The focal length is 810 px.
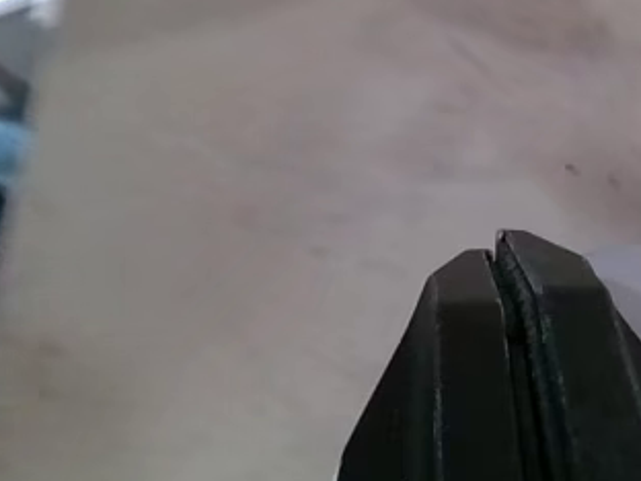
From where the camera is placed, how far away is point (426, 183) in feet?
0.503

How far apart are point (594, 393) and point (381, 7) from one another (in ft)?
0.429

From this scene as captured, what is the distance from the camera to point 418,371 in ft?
0.236

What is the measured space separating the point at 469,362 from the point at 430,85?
0.337ft

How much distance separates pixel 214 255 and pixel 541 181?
0.067 meters

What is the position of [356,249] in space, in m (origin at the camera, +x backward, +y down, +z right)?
(-0.154, 0.002, 0.007)

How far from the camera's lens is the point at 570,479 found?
0.060 meters

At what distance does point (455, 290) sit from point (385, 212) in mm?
71

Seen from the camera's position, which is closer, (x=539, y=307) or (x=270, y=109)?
(x=539, y=307)

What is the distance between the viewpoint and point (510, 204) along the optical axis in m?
0.144

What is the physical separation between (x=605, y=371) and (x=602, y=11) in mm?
108

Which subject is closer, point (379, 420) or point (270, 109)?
point (379, 420)

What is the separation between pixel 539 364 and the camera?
6.9cm

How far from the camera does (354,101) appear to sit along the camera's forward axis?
6.67 inches

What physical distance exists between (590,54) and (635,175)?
0.028 meters

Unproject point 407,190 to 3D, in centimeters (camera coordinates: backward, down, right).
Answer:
(-15.4, -1.0, 1.7)

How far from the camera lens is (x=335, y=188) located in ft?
0.531

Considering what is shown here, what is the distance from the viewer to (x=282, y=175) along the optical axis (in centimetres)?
16.9

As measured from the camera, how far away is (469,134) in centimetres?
15.4

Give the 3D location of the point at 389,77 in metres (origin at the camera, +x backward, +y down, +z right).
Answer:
(-0.168, -0.034, 0.014)
